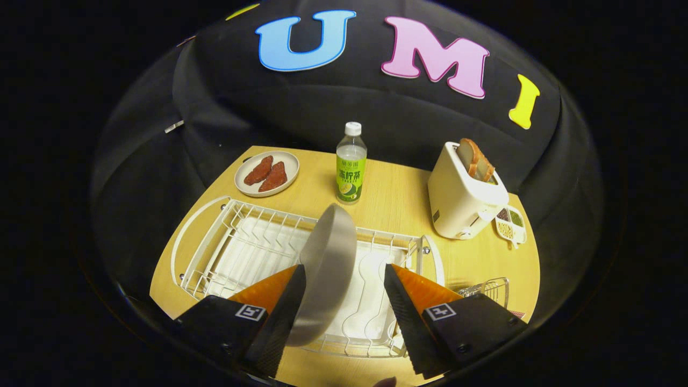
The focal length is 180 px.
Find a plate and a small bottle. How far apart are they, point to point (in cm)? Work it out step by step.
Plate: pixel (280, 156), depth ≈ 51.2 cm
Small bottle: pixel (352, 151), depth ≈ 30.7 cm
Difference in the image plane ≈ 22.7 cm
Depth difference = 51.2 − 30.7 = 20.5 cm
Total distance = √(difference in the image plane² + depth difference²) = √(22.7² + 20.5²) = 30.6 cm
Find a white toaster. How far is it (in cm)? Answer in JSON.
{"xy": [469, 200], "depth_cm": 25.9}
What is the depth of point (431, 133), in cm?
50.0
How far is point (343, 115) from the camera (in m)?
0.504
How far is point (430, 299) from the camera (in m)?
0.081
